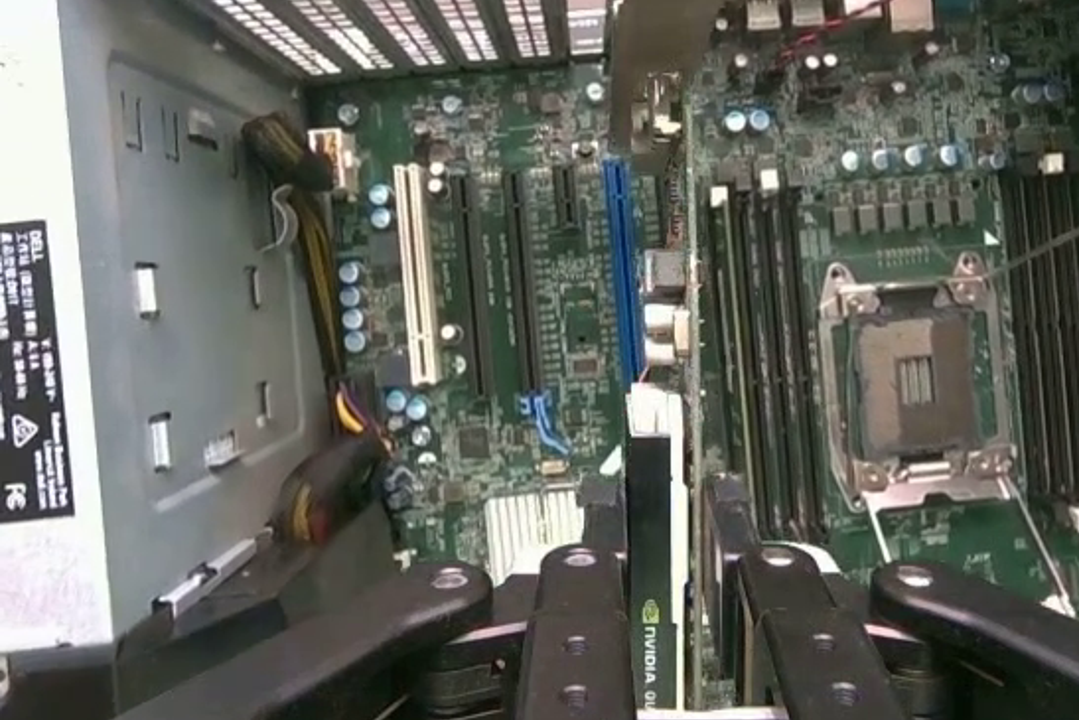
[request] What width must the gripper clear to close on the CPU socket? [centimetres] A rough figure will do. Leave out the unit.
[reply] 8
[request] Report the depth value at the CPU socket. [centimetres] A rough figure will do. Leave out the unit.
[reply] 32
